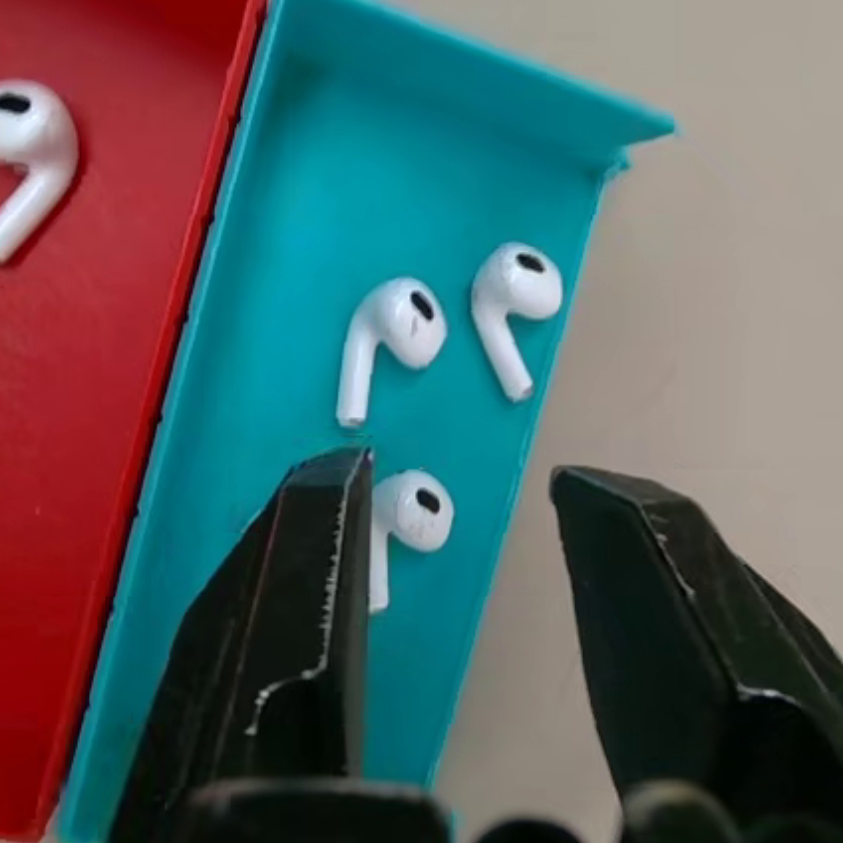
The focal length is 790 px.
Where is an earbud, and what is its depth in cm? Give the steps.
Position in the image: (18, 124)
Endpoints: (14, 80), (30, 234)
Apparent size = √((30 - 14)² + (234 - 80)²) = 155 px
True size ≈ 2.7 cm
Distance from the camera = focal length × true size / apparent size = 790 × 2.7 / 155 = 13.8 cm
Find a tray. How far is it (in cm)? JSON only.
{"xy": [400, 110], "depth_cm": 16.4}
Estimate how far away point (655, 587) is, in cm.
7.1
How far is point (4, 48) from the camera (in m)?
0.15
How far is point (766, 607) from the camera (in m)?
0.07
